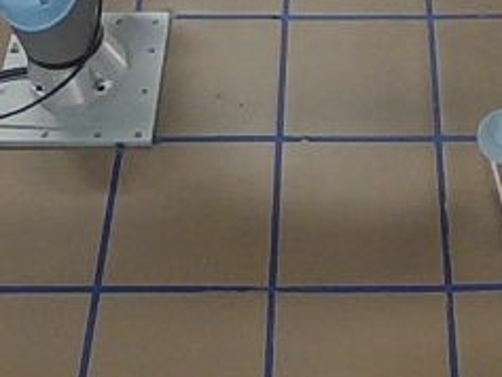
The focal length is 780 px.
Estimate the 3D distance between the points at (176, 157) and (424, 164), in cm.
36.9
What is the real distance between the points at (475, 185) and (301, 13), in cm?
42.1
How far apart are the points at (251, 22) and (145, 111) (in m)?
0.237
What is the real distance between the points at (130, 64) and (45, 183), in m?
0.221
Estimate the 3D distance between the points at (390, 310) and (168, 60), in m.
0.540
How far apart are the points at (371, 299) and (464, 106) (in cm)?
34.5
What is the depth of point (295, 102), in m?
1.212
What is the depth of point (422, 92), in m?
1.220
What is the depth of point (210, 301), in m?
1.054
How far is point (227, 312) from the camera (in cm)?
104.5
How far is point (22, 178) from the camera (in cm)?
114.8
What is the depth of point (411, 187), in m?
1.139
